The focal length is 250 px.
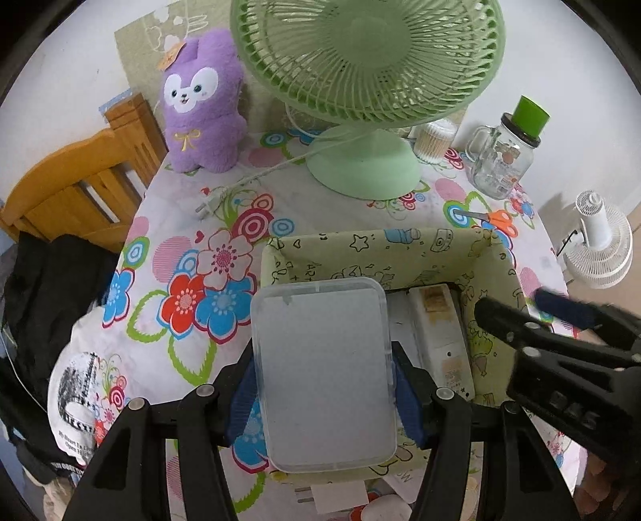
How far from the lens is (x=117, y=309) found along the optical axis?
228mm

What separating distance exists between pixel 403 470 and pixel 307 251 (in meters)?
0.151

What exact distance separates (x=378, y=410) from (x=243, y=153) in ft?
1.288

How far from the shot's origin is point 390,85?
5.40 inches

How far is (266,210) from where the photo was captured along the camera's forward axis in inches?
11.56

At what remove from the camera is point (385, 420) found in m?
0.086

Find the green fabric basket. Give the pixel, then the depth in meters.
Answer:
(361, 247), 0.167 meters

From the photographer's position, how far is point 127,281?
244mm

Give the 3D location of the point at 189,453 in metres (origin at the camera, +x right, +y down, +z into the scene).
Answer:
(-0.034, 0.045, 0.044)

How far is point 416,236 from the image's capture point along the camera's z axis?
16.6 cm

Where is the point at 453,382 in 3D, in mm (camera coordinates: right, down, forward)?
(118, 93, 186)

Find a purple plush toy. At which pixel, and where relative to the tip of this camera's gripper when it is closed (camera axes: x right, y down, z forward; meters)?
(202, 108), offset (-0.156, -0.257, 0.103)

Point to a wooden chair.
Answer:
(76, 188)

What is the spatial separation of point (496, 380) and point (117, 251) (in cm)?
94.6

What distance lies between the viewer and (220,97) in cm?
23.4

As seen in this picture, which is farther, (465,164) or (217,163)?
(465,164)

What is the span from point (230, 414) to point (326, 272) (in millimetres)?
137

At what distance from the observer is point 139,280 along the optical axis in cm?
24.6

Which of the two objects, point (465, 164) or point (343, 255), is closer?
point (343, 255)

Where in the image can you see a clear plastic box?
(325, 373)

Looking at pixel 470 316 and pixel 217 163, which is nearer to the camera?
pixel 470 316
